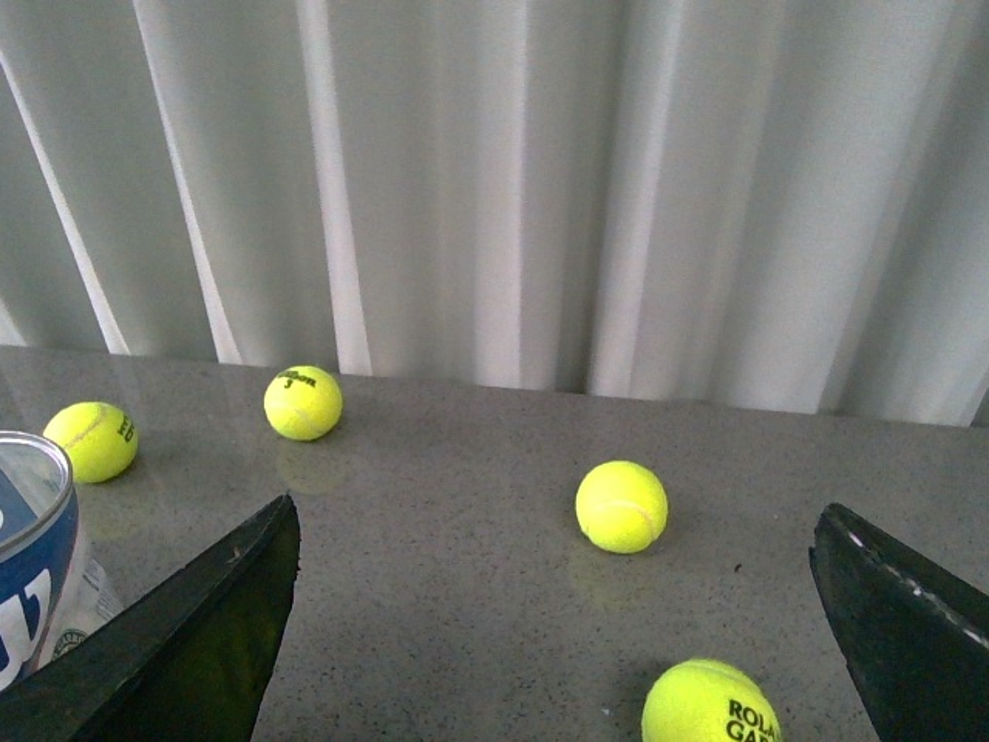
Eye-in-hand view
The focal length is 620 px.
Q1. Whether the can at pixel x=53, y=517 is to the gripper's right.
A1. no

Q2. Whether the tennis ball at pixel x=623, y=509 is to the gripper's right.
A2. yes

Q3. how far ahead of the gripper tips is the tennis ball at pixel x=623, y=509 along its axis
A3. That'd be 26.0 centimeters.

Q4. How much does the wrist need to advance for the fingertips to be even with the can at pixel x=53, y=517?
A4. I'd say 9.3 centimeters.

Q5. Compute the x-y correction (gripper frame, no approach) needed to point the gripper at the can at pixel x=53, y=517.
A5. Move the gripper 17.2 centimeters left and 8.7 centimeters down.

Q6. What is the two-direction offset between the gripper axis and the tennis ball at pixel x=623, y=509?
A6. Go 8.3 centimeters right and 23.3 centimeters down.

